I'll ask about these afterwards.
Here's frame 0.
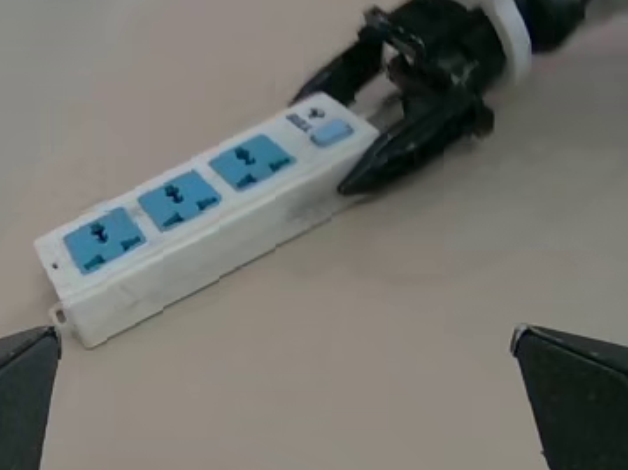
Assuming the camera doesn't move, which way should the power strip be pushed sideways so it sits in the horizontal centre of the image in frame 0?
right
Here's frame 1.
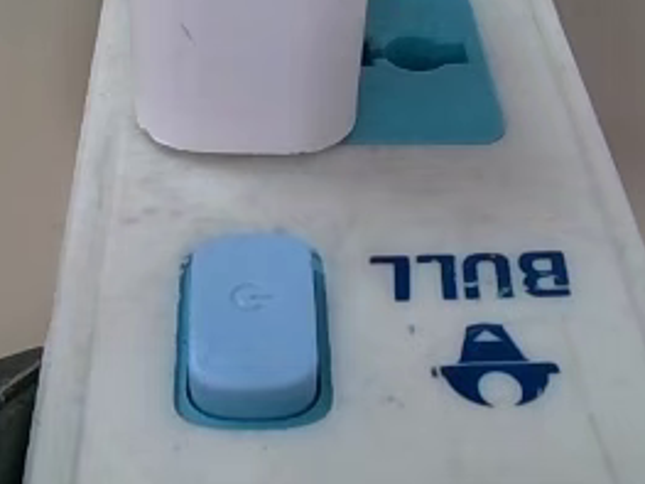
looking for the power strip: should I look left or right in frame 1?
right
